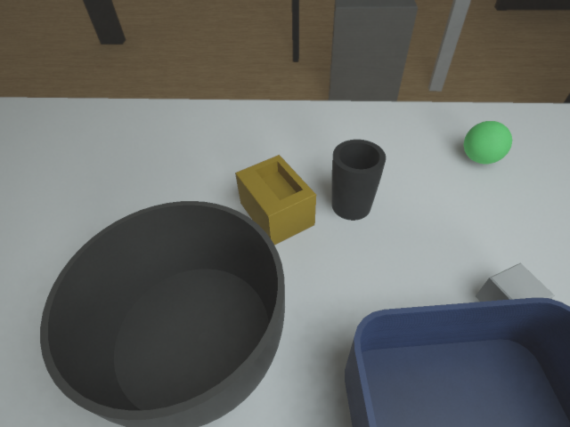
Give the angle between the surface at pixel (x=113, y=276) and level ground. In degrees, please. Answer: 83
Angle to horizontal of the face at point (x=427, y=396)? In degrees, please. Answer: 0
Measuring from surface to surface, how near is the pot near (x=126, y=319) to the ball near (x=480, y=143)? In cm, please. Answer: 24
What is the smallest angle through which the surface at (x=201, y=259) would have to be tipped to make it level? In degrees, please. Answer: 73
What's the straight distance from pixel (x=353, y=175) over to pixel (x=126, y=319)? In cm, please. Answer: 21
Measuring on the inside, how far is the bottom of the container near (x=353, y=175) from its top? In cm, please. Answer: 6
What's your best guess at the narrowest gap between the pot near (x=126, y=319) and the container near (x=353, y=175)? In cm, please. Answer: 9
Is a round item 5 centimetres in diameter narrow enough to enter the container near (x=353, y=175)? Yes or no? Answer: No.
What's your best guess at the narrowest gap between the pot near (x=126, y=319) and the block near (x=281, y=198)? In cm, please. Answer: 3
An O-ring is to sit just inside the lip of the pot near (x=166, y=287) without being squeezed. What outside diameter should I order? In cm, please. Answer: 13
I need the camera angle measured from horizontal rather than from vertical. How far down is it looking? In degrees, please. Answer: 49
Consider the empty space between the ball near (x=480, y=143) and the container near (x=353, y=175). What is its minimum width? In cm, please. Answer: 11
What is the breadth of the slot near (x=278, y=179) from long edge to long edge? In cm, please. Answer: 2
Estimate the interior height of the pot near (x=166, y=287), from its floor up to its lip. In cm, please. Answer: 7
